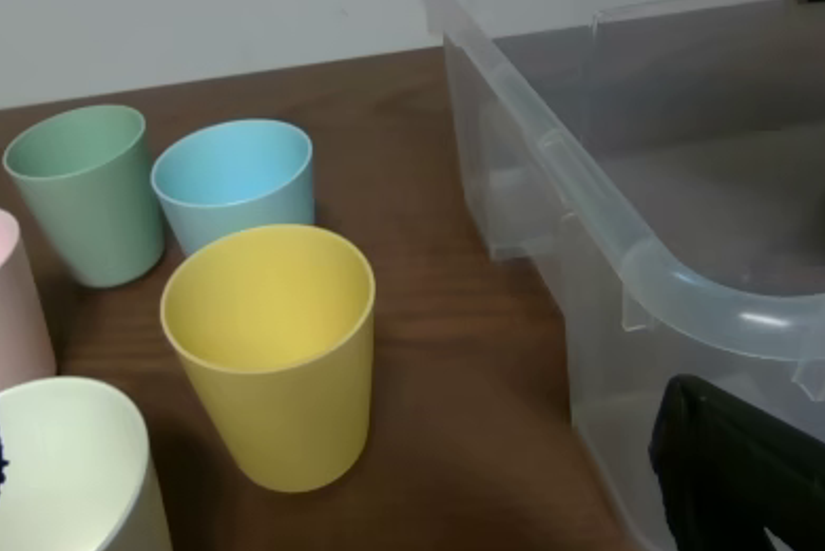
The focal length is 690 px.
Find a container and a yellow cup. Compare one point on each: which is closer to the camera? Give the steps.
Container: pixel (642, 68), depth ≈ 38.9 cm
Yellow cup: pixel (269, 298), depth ≈ 28.5 cm
Compare the depths: 28.5 < 38.9
Closer: yellow cup
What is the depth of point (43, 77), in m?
0.603
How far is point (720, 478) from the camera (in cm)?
7.1
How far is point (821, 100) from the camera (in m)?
0.407
